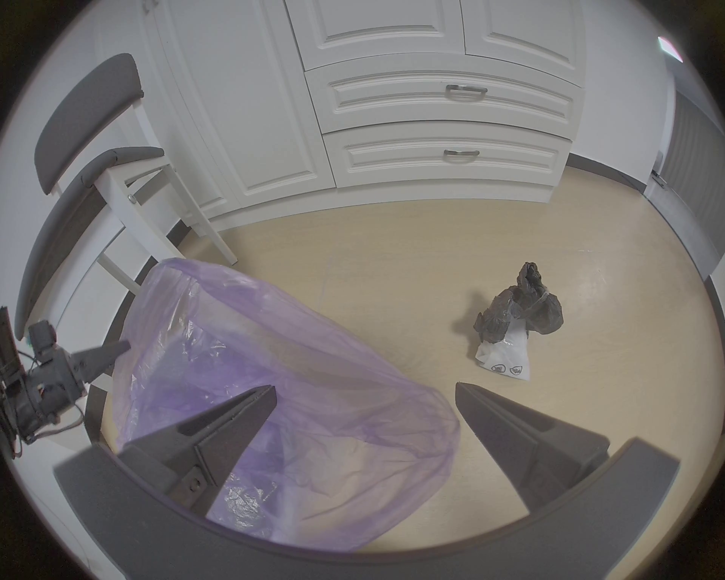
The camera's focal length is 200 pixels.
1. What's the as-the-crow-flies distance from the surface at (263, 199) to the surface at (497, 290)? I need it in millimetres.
803 millimetres
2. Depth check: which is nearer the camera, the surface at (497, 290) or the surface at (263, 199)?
The surface at (497, 290)
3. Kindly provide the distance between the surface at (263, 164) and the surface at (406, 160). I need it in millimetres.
461 millimetres
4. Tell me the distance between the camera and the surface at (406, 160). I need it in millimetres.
512 millimetres
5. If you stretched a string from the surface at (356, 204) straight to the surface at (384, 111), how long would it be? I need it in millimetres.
324 millimetres
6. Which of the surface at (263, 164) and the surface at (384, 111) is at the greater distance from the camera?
The surface at (263, 164)
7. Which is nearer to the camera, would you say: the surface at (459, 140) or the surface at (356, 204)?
The surface at (459, 140)
